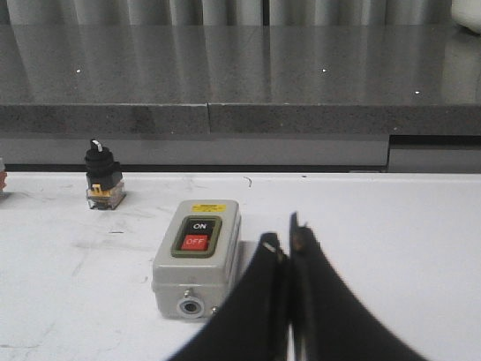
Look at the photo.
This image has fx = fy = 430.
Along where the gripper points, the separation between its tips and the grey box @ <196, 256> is 18 cm.
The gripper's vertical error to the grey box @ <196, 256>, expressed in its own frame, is 12 cm down.
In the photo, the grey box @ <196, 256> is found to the left of the gripper.
